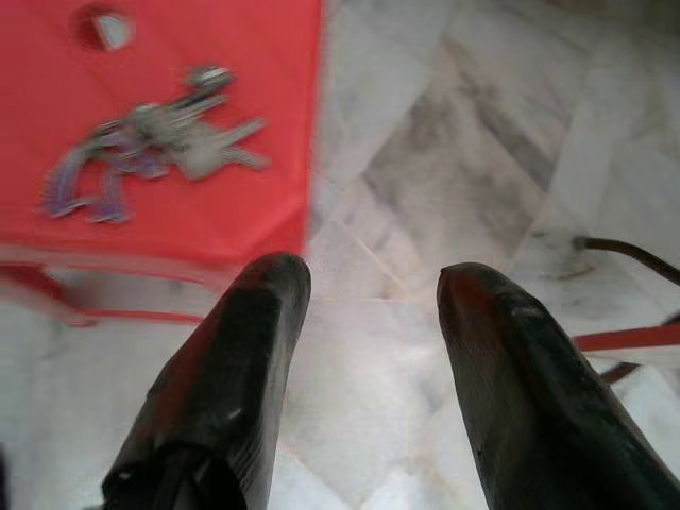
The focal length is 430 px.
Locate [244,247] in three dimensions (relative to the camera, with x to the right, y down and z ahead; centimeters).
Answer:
(-4.9, 0.0, 23.0)

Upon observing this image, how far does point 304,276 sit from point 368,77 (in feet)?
2.578

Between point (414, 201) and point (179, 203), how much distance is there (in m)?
0.602

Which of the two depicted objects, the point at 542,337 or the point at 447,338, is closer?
the point at 542,337

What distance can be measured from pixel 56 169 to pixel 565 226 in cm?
84.5

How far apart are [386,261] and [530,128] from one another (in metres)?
0.408

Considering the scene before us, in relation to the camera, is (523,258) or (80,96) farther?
(523,258)

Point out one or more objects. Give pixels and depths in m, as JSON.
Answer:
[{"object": "keys", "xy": [149, 145], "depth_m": 0.222}]

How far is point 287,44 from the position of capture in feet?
0.854

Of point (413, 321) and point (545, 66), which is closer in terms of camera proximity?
point (413, 321)

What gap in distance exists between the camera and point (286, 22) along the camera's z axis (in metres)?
0.264

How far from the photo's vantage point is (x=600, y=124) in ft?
2.838

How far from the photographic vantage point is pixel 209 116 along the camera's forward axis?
0.781 ft

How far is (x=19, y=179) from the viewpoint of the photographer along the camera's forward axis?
0.212 metres

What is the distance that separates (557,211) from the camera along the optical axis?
82.6 cm

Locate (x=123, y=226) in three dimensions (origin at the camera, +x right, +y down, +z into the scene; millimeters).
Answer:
(-108, -11, 218)

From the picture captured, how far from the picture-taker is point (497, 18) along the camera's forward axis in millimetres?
869

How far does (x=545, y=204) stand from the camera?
825 mm
